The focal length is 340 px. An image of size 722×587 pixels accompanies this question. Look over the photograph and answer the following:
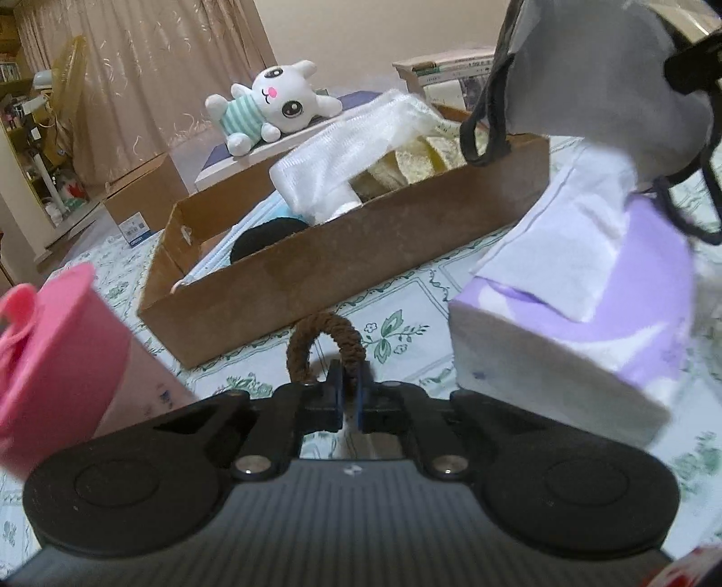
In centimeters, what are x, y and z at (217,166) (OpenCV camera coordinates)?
(-20.4, -18.0, 45.8)

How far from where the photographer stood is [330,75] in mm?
1141

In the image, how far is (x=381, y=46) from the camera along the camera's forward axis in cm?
111.6

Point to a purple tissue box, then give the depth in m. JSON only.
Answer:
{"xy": [587, 325], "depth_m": 0.087}

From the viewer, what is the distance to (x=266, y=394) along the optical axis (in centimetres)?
19.4

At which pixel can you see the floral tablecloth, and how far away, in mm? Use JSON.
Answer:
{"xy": [406, 325], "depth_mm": 204}

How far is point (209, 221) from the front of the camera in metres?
0.37

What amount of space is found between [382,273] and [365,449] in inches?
4.76

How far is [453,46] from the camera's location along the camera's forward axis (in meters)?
1.17

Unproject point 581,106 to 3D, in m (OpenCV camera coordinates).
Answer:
(0.120, -0.093, 0.126)

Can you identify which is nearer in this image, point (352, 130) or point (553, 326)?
point (553, 326)

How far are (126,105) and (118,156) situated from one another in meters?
0.33

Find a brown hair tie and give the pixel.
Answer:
[326, 343]

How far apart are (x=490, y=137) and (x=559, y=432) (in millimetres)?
138

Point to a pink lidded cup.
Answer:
[54, 361]

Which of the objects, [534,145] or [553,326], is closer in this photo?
[553,326]

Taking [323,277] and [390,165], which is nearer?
[323,277]

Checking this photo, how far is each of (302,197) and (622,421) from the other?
9.83 inches

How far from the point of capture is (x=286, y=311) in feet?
0.73

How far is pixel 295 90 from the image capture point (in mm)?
421

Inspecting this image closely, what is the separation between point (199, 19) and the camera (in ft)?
4.29
